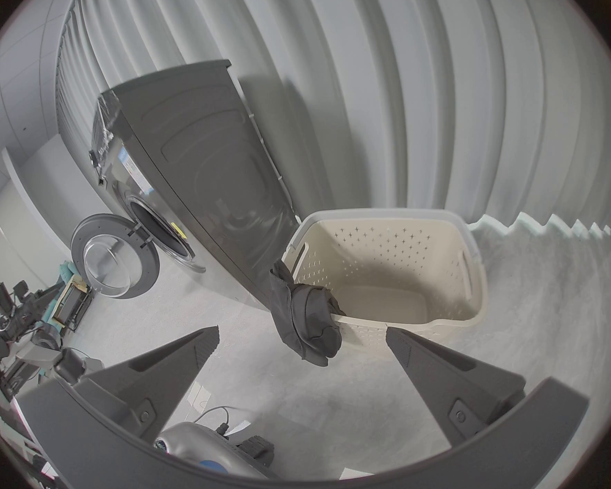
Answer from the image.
The photo places the point at (270, 394) at a depth of 49.1 centimetres.
The camera is separated from the point at (332, 274) by 62.2 centimetres.
The range from the camera to the point at (181, 228) is 37.7 centimetres.
From where the picture was taken, the point at (416, 283) is about 52.4 centimetres away.
